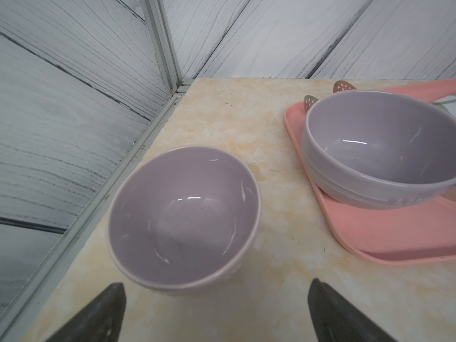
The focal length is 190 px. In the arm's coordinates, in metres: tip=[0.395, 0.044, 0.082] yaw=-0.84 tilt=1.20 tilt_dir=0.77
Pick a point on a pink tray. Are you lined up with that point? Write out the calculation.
Pink tray: pixel (435, 231)
Going straight down, the gripper lands at: (221, 315)
Offset right in the picture ≈ 0.179 m
Offset up in the picture ≈ 0.050 m
Picture right, in the arm's axes = (cos(yaw), sin(yaw)) = (cos(-0.84), sin(-0.84)) = (0.667, -0.745)
Picture up, in the arm's axes = (-sin(yaw), cos(yaw)) = (0.745, 0.667)
Move = offset right * picture right + offset up * picture up = 0.179 * (0.667, -0.745) + 0.050 * (0.745, 0.667) = (0.157, -0.100) m
Target = tip + move = (0.395, 0.044) + (0.157, -0.100) = (0.552, -0.056) m
Length of the move = sqrt(0.157^2 + (-0.100)^2) = 0.186 m
Lined up (within 0.02 m)? 0.186 >= 0.02, so no
